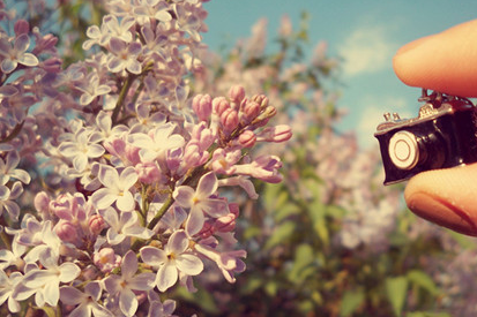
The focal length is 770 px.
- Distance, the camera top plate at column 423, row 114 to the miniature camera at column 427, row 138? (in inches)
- Around 0.3in
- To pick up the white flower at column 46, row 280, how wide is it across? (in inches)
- Around 0.5in
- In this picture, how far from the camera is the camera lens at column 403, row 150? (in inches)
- Around 6.1in
